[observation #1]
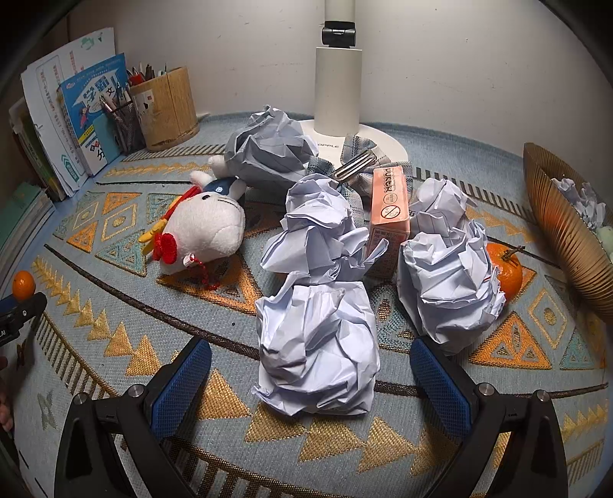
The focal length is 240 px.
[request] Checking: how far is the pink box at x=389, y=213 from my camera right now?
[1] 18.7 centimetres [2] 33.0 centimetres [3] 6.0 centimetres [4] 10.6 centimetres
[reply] 4
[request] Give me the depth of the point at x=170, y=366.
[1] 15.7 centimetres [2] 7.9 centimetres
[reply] 2
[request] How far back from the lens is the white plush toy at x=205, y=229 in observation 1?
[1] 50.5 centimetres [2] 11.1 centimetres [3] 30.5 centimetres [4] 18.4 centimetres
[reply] 2
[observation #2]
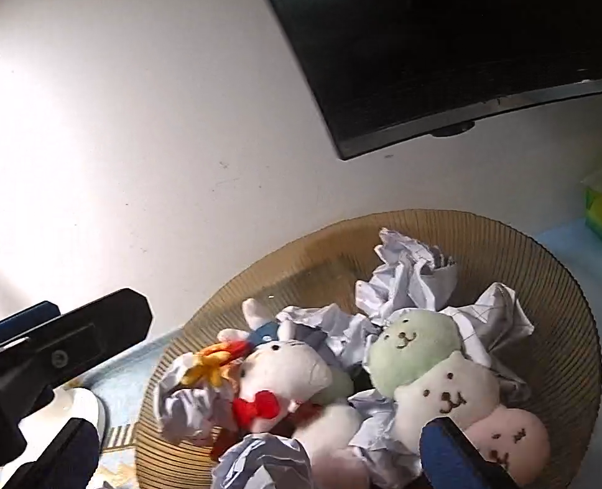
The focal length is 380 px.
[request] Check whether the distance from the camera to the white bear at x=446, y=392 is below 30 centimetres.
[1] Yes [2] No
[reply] 1
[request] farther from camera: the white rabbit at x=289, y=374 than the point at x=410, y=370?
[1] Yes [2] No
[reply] 1
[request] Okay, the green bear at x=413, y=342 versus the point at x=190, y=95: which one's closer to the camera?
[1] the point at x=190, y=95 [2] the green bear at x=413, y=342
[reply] 2
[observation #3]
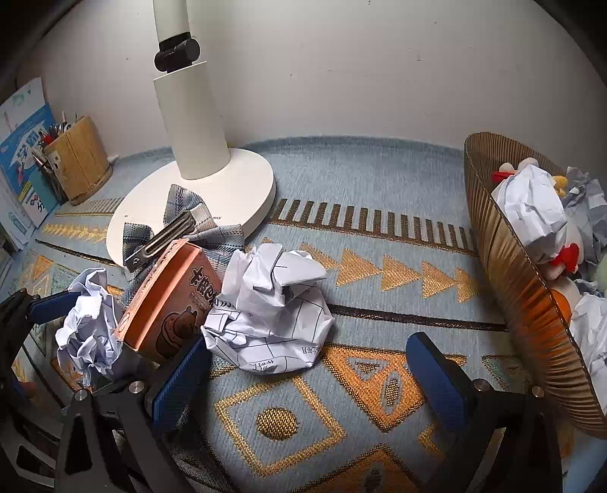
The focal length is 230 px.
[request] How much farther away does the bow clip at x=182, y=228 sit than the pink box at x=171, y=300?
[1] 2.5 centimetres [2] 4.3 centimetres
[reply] 1
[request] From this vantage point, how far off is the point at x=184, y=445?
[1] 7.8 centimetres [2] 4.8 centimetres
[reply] 1
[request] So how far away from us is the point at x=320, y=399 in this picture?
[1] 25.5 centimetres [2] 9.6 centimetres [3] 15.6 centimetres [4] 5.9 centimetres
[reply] 2
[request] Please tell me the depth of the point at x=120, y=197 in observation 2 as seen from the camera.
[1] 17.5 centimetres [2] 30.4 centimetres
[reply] 2
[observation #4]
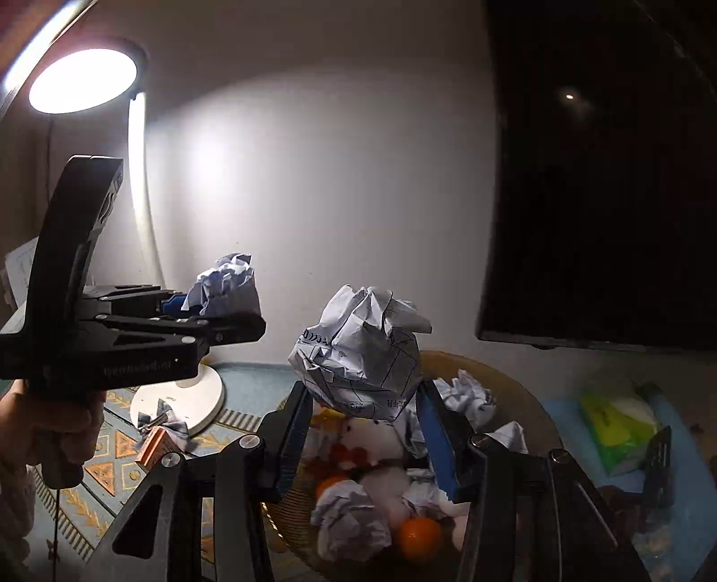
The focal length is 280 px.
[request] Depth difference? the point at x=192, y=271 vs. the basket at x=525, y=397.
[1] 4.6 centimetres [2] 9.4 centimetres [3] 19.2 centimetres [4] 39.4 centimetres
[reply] 2
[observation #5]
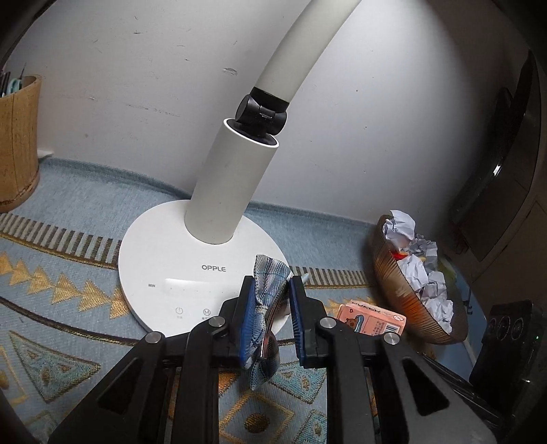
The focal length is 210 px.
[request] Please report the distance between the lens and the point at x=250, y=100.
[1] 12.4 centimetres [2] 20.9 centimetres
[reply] 1
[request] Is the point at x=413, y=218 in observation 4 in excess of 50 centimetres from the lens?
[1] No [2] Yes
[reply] 1
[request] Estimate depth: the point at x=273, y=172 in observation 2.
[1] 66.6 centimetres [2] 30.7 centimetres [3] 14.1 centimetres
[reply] 2
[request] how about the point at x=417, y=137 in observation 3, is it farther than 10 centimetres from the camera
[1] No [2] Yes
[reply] 2
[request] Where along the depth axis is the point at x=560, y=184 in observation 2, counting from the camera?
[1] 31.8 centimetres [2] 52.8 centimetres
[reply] 1
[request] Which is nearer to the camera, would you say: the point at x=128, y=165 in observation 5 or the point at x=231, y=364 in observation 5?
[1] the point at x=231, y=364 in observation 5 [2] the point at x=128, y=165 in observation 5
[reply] 1
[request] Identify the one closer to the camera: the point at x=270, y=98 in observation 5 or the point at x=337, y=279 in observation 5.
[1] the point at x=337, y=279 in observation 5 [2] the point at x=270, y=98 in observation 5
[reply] 2
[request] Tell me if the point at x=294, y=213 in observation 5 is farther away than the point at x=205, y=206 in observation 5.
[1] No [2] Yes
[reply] 2
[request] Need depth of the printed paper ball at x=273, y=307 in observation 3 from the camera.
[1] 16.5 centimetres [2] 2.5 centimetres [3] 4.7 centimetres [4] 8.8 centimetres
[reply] 4
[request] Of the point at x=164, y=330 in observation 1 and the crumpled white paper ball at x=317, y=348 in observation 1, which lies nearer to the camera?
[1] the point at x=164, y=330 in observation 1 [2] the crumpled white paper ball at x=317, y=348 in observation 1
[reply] 2
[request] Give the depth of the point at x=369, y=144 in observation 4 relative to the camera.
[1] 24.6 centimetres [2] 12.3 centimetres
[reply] 1
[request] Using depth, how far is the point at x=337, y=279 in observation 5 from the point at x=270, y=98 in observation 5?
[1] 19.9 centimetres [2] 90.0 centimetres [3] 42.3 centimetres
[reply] 1
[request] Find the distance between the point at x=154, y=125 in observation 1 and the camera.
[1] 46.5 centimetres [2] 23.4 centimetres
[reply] 2
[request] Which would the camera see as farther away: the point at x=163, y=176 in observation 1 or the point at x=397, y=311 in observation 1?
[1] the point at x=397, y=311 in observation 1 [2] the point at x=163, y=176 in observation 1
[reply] 2
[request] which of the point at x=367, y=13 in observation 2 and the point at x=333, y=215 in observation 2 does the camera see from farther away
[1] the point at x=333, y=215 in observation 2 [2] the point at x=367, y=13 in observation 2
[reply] 1
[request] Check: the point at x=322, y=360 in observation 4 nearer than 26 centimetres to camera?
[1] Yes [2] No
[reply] 1
